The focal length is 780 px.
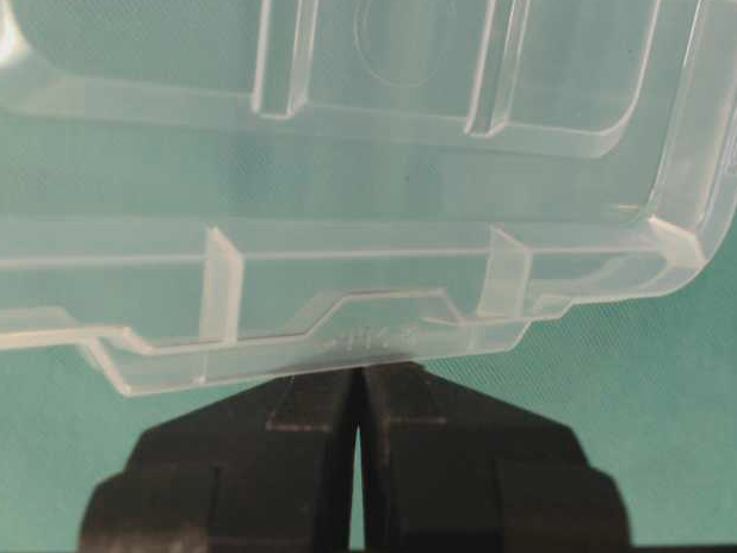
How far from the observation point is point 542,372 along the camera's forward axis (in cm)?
25.7

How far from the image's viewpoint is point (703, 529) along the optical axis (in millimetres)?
291

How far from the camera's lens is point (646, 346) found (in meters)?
0.261

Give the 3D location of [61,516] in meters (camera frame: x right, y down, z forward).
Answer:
(-0.094, 0.074, 0.236)

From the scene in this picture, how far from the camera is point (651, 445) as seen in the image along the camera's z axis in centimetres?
27.3

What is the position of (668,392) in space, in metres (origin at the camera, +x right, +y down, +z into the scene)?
(0.104, 0.040, 0.268)

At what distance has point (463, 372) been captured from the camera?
250 millimetres

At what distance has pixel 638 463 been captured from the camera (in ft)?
0.900

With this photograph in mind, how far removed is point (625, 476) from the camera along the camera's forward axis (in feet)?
0.902

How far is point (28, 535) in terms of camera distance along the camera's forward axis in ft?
0.773

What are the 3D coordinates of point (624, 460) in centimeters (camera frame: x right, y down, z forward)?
(9.0, 6.5, 27.3)

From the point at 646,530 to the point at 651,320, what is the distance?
8.4 centimetres

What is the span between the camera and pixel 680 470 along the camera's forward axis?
280 millimetres

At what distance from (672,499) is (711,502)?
0.057 ft
